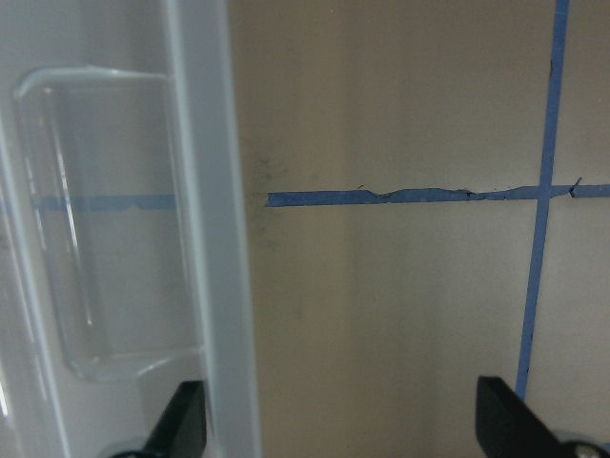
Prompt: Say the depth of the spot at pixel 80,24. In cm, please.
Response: 26.9 cm

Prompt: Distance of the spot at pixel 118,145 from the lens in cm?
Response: 28.8 cm

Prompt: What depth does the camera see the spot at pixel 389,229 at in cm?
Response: 32.6 cm

